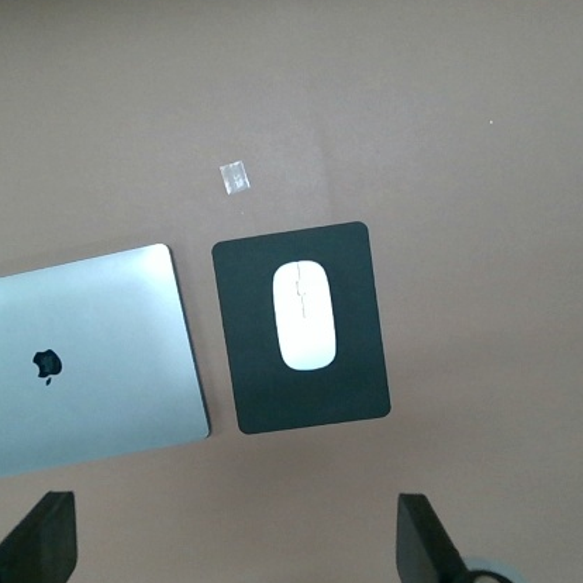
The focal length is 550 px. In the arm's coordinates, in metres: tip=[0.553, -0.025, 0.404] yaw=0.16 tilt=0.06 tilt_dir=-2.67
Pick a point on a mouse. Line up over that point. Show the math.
Mouse: at (303, 307)
Spot straight below the gripper: (285, 318)
Offset right in the image ≈ 0.019 m
Offset up in the image ≈ 0.011 m
Image right, in the arm's axes = (cos(yaw), sin(yaw)) = (cos(0.16), sin(0.16)) = (0.987, 0.159)
Image up, in the arm's axes = (-sin(yaw), cos(yaw)) = (-0.159, 0.987)
Move = offset right × image right + offset up × image up = 0.019 × (0.987, 0.159) + 0.011 × (-0.159, 0.987) = (0.017, 0.014) m
Goal = tip + move = (0.553, -0.025) + (0.017, 0.014) = (0.570, -0.011) m
Length of the move = √(0.017² + 0.014²) = 0.022 m
Already lined up (within 0.02 m)? 0.022 ≥ 0.02, so no
